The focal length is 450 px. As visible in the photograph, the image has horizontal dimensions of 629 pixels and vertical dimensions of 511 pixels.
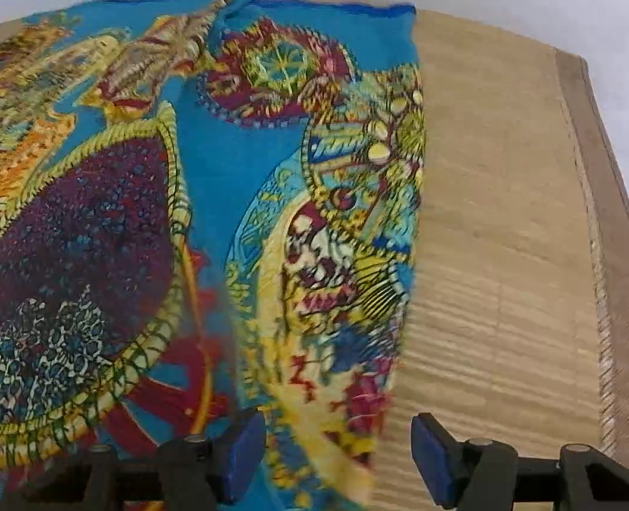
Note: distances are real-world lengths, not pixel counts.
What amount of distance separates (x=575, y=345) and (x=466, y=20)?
0.550m

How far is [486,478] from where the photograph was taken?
0.076 m

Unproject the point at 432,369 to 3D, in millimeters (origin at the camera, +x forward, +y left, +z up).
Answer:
(220, -61, -59)

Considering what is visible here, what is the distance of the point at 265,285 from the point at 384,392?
0.293 ft

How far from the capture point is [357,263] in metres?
0.258

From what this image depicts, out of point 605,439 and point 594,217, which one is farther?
point 594,217

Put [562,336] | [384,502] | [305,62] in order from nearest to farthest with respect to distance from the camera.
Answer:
1. [384,502]
2. [562,336]
3. [305,62]

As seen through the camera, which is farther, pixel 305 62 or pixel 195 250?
pixel 305 62

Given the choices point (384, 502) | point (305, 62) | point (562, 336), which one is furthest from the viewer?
point (305, 62)

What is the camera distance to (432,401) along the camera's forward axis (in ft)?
0.684

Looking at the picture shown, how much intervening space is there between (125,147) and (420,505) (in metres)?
0.337

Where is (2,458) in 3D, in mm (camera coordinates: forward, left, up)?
(175, 168, -99)

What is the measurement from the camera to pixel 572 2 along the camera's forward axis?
51.7 cm

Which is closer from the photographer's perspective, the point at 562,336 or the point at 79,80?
the point at 562,336

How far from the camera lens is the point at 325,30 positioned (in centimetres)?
50.4

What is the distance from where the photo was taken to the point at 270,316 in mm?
235

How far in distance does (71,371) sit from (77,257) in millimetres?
86

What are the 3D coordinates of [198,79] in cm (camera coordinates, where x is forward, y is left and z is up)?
(41.8, 11.8, 18.0)

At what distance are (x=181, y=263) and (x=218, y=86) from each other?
0.223 metres

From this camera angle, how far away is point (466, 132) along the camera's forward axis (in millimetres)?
369

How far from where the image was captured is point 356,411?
0.652 feet

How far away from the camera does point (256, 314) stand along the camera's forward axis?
23.5 centimetres

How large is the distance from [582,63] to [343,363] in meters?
0.616
